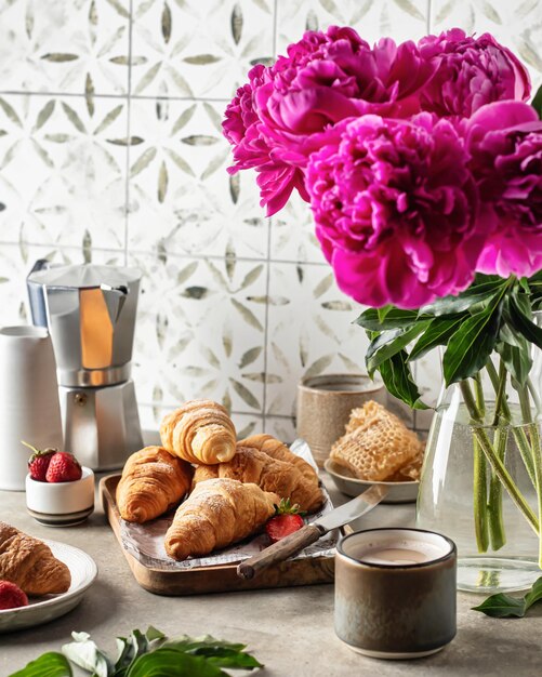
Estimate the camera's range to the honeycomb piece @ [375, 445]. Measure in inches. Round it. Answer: The depth is 57 inches.
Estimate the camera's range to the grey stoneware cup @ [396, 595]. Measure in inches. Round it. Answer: The depth is 45 inches.
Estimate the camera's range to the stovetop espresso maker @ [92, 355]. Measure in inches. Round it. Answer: The depth is 60 inches.
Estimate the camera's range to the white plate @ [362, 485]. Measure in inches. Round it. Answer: The depth is 57 inches.
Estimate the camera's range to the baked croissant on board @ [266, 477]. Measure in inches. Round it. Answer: The depth is 54 inches.
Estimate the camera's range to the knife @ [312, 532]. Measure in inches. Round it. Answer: The depth is 49 inches.
